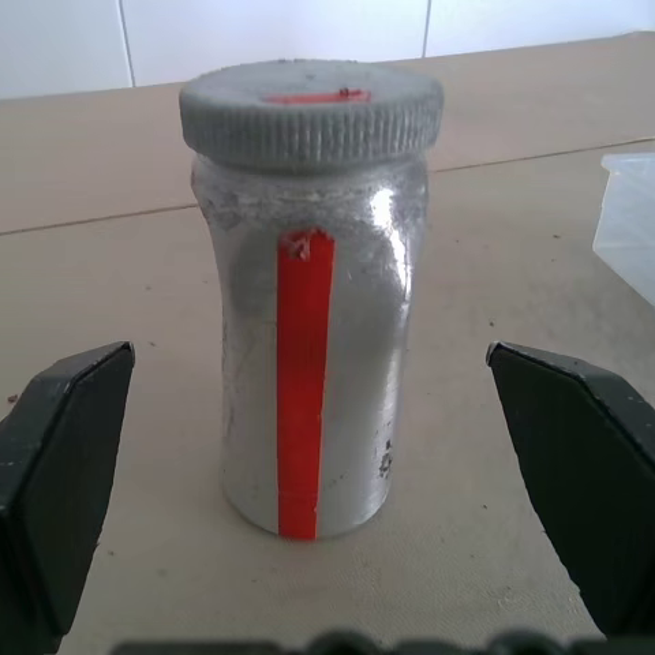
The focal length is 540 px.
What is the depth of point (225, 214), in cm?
9.5
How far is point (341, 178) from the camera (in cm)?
8.8
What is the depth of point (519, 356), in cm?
9.4
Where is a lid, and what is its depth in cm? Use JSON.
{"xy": [309, 115], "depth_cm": 8.1}
